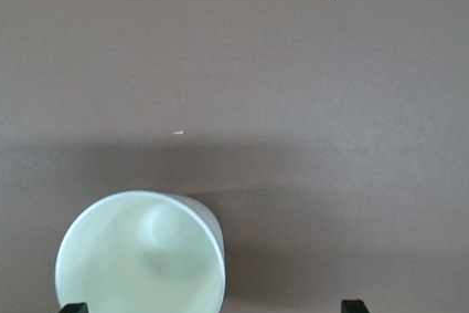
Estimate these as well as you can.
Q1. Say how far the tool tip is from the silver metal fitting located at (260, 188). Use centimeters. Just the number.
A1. Silver metal fitting not visible.

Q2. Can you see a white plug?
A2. Nope.

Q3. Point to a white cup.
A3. (141, 277)

